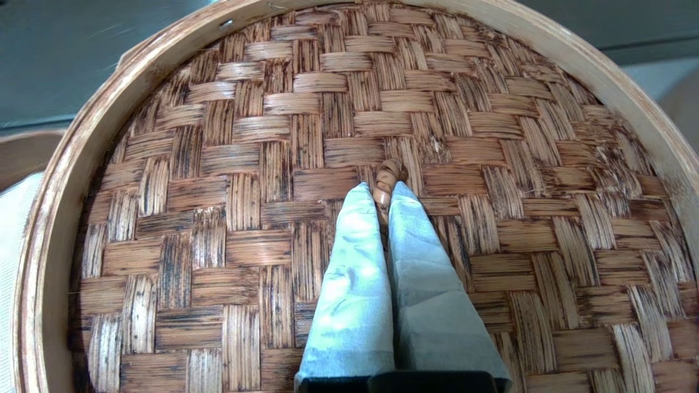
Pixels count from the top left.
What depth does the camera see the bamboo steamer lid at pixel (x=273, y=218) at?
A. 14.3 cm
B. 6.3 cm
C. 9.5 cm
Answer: A
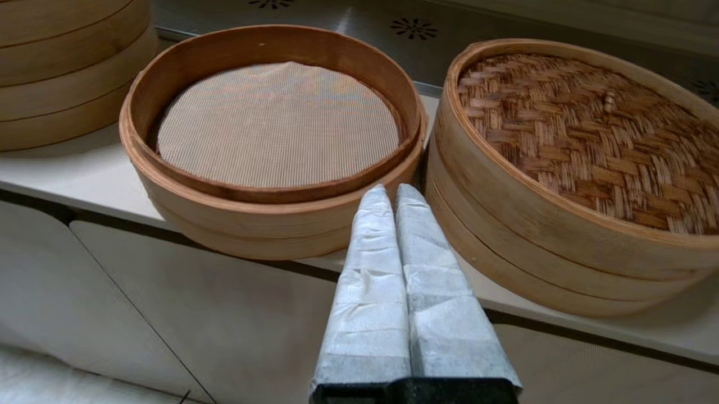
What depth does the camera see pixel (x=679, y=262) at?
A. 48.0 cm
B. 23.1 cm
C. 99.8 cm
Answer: B
